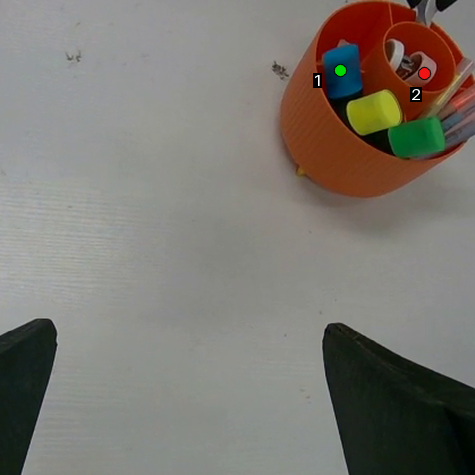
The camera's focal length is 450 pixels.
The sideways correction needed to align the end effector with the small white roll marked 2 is 17.1 cm to the right.
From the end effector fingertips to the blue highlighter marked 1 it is 27.1 cm.
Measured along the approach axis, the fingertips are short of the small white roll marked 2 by 24.9 cm.
